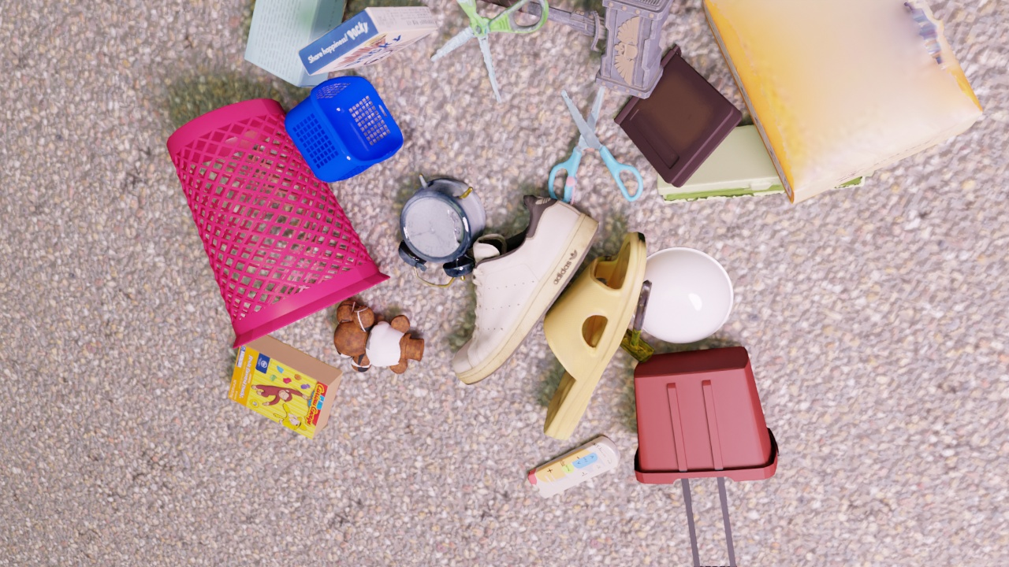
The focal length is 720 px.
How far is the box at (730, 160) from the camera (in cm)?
68.4
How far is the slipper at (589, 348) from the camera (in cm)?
77.0
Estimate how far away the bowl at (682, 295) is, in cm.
75.8
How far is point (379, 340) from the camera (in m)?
0.834
